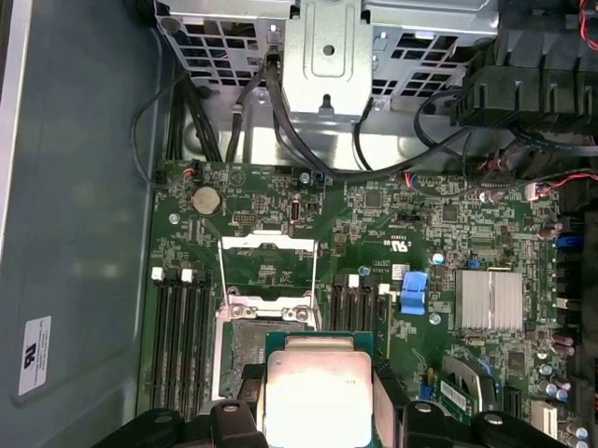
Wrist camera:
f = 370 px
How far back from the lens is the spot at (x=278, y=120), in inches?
8.4 inches

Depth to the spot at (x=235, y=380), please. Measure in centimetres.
26.0 centimetres

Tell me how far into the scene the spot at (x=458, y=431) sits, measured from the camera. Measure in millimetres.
104 millimetres

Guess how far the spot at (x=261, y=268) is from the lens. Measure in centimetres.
27.1 centimetres

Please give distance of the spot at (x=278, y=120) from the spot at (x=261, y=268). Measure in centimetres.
10.8 centimetres

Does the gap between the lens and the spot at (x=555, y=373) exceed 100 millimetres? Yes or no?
yes

